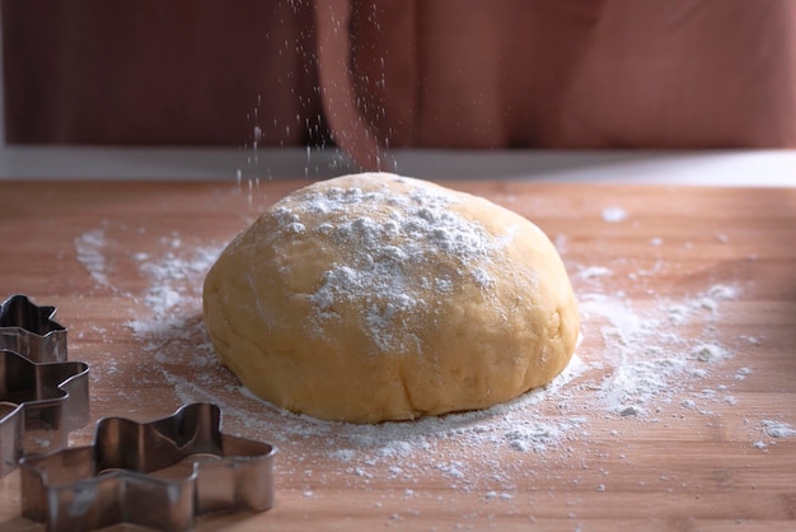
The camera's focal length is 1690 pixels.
how big is the ball of dough lengthwise
Options: 5.8 cm | 14.5 cm | 9.2 cm | 22.9 cm
14.5 cm
Could you estimate how far the ball of dough is from the camera?
Options: 107.5 cm | 65.0 cm
65.0 cm
